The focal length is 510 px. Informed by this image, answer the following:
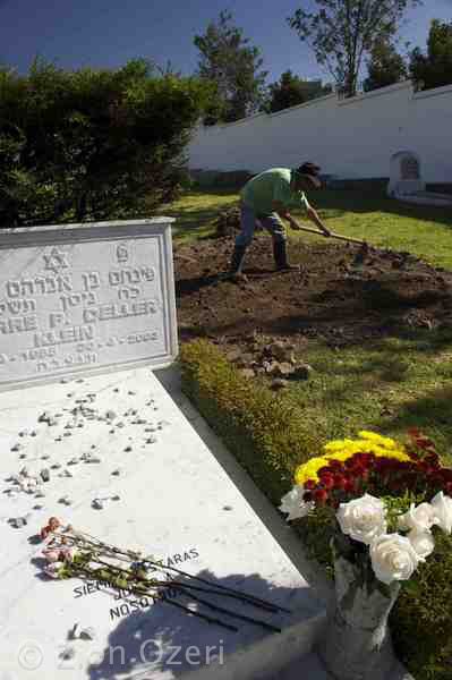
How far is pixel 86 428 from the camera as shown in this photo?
383cm

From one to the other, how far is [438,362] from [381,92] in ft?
52.0

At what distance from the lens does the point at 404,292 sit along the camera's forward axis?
6.40 m

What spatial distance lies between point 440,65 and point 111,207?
23.3 meters

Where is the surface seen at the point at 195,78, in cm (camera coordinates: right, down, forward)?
(-29, -247, 486)

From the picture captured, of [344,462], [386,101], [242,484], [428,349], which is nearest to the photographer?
[344,462]

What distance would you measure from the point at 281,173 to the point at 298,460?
4846mm

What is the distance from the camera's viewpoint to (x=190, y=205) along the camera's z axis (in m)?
15.8

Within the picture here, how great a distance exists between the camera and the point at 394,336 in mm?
5324

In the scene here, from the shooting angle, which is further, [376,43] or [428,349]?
[376,43]

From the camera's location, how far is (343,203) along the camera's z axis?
1520cm

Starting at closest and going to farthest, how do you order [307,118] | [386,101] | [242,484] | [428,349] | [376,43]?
[242,484], [428,349], [386,101], [307,118], [376,43]

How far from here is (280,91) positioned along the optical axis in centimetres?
2497

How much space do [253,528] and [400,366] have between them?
251 cm

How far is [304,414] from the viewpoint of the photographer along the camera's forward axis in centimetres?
391

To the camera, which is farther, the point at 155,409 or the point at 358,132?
the point at 358,132

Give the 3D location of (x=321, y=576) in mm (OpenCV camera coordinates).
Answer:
(461, 1144, 2490)

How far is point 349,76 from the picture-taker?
110 ft

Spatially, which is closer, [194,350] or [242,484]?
[242,484]

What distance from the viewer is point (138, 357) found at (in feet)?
16.1

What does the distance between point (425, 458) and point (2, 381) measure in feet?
11.8

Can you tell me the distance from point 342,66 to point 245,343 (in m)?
34.3

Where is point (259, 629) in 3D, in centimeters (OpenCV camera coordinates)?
(14, 121, 215)
